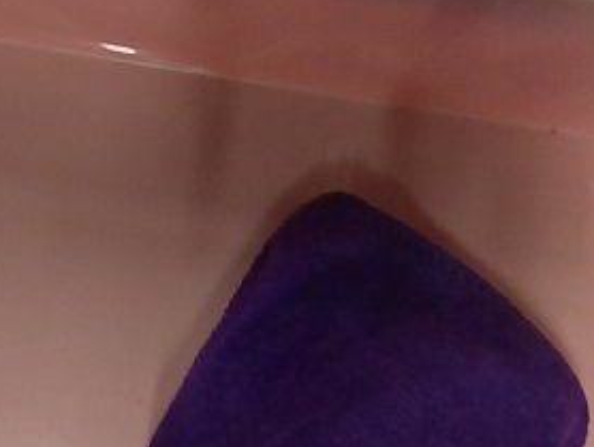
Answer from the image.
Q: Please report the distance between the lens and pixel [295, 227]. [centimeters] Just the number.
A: 27.2
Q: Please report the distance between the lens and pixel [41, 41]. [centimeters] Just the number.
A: 26.9
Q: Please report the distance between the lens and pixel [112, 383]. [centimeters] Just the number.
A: 27.3
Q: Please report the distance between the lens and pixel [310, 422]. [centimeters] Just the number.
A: 22.3
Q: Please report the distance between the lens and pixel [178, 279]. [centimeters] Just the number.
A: 27.6
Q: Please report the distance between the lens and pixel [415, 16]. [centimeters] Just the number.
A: 21.0
